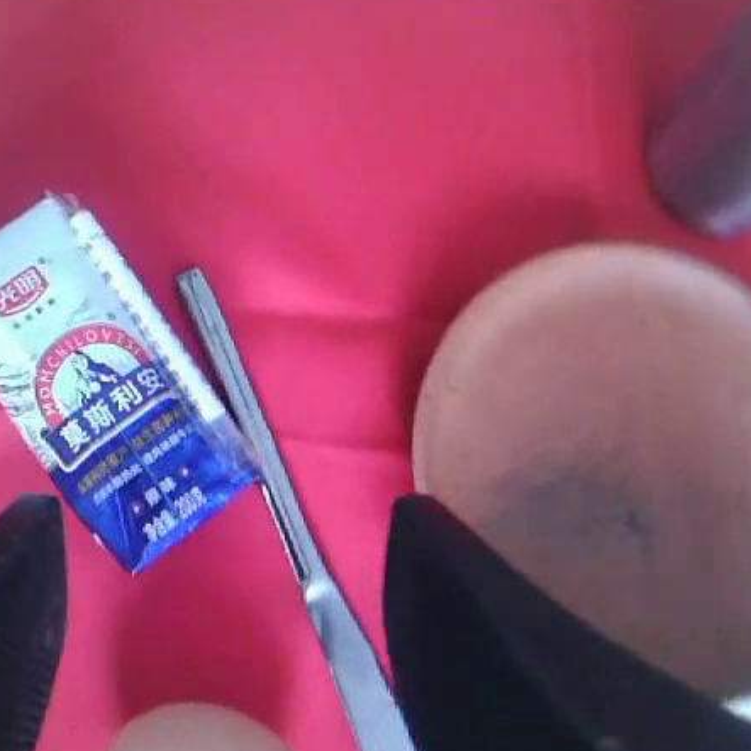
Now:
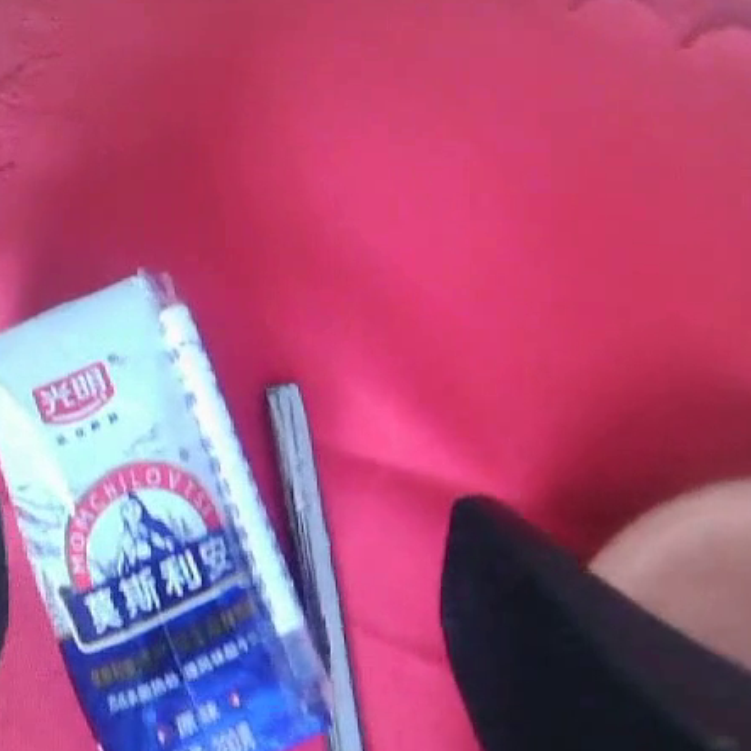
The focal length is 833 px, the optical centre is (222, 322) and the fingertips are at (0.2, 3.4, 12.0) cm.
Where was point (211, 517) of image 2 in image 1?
[141, 355]
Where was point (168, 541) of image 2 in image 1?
[112, 377]
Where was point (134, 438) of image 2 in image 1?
[71, 312]
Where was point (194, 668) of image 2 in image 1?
[149, 457]
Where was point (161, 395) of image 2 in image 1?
[85, 278]
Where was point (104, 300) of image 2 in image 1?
[25, 221]
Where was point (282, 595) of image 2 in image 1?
[205, 395]
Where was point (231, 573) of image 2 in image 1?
[164, 390]
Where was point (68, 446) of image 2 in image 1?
[22, 329]
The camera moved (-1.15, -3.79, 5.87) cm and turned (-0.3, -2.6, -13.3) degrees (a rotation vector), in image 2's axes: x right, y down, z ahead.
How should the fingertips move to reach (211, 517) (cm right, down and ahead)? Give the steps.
Match in image 1: (141, 355)
Lens distortion: small
With the camera's turn undone = (141, 355) rotated by (0.3, 2.6, 13.3) degrees = (174, 335)
Shift in y = 335 - 517 = -182 px
Pixels from centre = 335 - 322 = 13 px
Depth = (focal length * move down - pixels from centre * move ahead) / shift = (833 * (-3.79) - 13 * 5.87) / (-182) = (-3157.07 - 76.31) / (-182) = -3233.38 / (-182) = 17.8 cm
Right of the camera = (x - centre x) * depth / focal length = (211 - 222) * 17.8 / 833 = -0.2 cm
Down from the camera = (y - centre y) * depth / focal length = (517 - 322) * 17.8 / 833 = 4.2 cm
Offset = (right, down, depth) - fingertips = (-0.2, 4.2, 17.8) - (0.2, 3.4, 12.0) = (-0.4, 0.8, 5.8) cm
Would the fingertips close on that exact spot? no
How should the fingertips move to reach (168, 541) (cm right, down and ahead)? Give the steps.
Match in image 1: (112, 377)
Lens distortion: small
With the camera's turn undone = (112, 377) rotated by (0.3, 2.6, 13.3) degrees = (141, 350)
Shift in y = 350 - 541 = -191 px
Pixels from centre = 350 - 322 = 28 px
Depth = (focal length * move down - pixels from centre * move ahead) / shift = (833 * (-3.79) - 28 * 5.87) / (-191) = (-3157.07 - 164.36) / (-191) = -3321.43 / (-191) = 17.4 cm
Right of the camera = (x - centre x) * depth / focal length = (168 - 222) * 17.4 / 833 = -1.1 cm
Down from the camera = (y - centre y) * depth / focal length = (541 - 322) * 17.4 / 833 = 4.6 cm
Offset = (right, down, depth) - fingertips = (-1.1, 4.6, 17.4) - (0.2, 3.4, 12.0) = (-1.3, 1.2, 5.4) cm
Would the fingertips close on that exact spot? no
